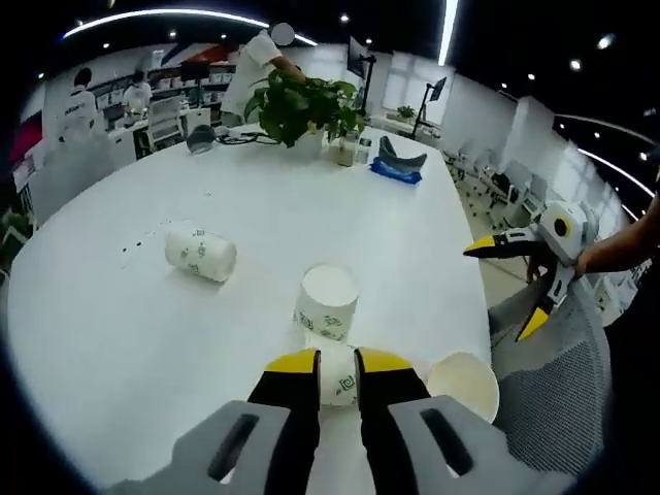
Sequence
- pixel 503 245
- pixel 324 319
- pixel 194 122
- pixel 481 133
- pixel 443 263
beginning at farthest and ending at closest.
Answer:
pixel 481 133, pixel 194 122, pixel 443 263, pixel 503 245, pixel 324 319

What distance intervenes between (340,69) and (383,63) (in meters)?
1.100

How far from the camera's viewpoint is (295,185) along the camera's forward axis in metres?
0.526

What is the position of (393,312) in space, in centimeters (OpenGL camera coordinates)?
(8.0, -9.0, -28.2)

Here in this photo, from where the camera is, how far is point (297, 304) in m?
0.204

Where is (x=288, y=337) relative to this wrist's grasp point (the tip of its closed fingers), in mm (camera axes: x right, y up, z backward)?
(-51, -53, -105)

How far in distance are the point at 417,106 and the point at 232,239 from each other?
5644 mm

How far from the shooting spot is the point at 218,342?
202 mm

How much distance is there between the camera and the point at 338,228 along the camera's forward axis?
41.0 cm

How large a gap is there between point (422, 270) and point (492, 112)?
5.862m

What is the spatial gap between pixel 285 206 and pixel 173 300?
286 millimetres

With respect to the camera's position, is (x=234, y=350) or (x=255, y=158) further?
(x=255, y=158)

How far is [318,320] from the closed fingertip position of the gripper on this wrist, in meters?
0.064

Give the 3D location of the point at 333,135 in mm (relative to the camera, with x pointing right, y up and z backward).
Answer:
(-4, 380, -678)

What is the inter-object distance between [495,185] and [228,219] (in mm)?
3211

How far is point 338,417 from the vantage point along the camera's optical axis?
6.59 inches

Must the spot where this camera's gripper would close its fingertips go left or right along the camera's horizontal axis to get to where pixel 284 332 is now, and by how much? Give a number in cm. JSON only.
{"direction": "left", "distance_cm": 5.6}

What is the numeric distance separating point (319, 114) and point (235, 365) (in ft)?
2.112

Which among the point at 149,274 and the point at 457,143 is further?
the point at 457,143

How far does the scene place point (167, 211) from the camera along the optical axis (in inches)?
14.14

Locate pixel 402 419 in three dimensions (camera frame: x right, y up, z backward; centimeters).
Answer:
(1.9, -4.9, -4.5)

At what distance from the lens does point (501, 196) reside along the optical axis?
227.2 centimetres

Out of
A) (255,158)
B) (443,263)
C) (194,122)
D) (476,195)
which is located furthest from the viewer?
(476,195)

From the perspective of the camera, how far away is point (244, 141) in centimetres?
77.8

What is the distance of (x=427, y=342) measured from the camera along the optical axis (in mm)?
250

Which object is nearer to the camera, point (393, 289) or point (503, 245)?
point (503, 245)

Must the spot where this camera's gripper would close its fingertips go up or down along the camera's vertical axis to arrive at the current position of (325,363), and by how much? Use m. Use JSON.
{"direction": "down", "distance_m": 0.040}
